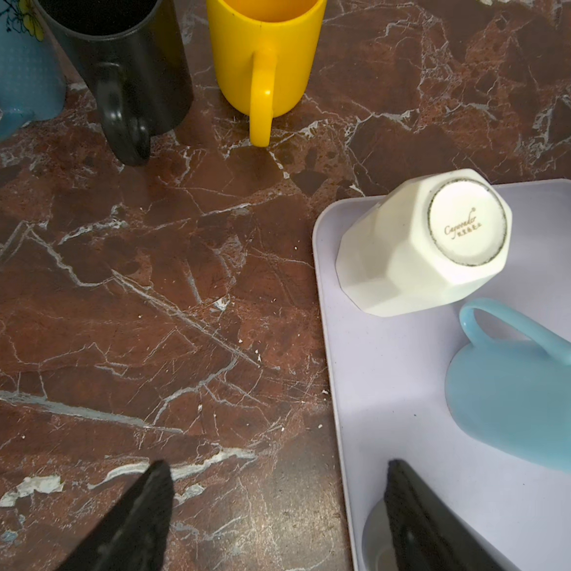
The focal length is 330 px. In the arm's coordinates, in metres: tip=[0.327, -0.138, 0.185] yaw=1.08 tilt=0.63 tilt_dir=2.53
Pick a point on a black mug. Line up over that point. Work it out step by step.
Black mug: pixel (120, 39)
Spot straight below the gripper: (255, 397)
Gap right in the picture ≈ -0.085 m
Gap up in the picture ≈ 0.204 m
Picture right, in the arm's axes = (cos(yaw), sin(yaw)) = (cos(1.08), sin(1.08)) = (0.471, 0.882)
Picture up, in the arm's axes = (-sin(yaw), cos(yaw)) = (-0.882, 0.471)
Move = gap right × picture right + gap up × picture up = -0.085 × (0.471, 0.882) + 0.204 × (-0.882, 0.471) = (-0.220, 0.021) m
Goal = tip + move = (0.327, -0.138) + (-0.220, 0.021) = (0.107, -0.117) m
Length of the move = √((-0.220)² + 0.021²) = 0.221 m
Lined up to begin with (within 0.02 m)? 0.221 ≥ 0.02, so no
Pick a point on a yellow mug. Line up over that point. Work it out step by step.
Yellow mug: pixel (263, 33)
Spot straight below the gripper: (255, 397)
Gap right in the picture ≈ -0.001 m
Gap up in the picture ≈ 0.217 m
Picture right, in the arm's axes = (cos(yaw), sin(yaw)) = (cos(1.08), sin(1.08)) = (0.471, 0.882)
Picture up, in the arm's axes = (-sin(yaw), cos(yaw)) = (-0.882, 0.471)
Move = gap right × picture right + gap up × picture up = -0.001 × (0.471, 0.882) + 0.217 × (-0.882, 0.471) = (-0.192, 0.101) m
Goal = tip + move = (0.327, -0.138) + (-0.192, 0.101) = (0.135, -0.037) m
Length of the move = √((-0.192)² + 0.101²) = 0.217 m
Lined up to begin with (within 0.02 m)? 0.217 ≥ 0.02, so no
